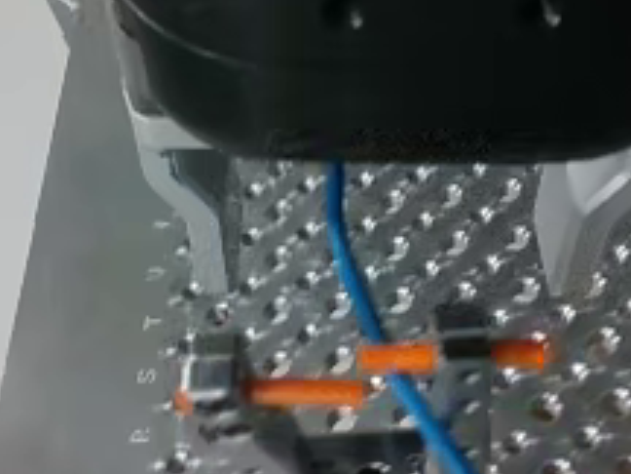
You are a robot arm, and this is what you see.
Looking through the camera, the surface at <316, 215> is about 30.8 centimetres away.
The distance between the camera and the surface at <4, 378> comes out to 29.4 centimetres.
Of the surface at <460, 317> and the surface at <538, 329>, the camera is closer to the surface at <460, 317>.
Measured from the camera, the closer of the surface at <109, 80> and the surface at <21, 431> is the surface at <21, 431>.
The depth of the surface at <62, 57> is 39.4 centimetres.
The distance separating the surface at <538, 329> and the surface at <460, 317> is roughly 18.6 centimetres.
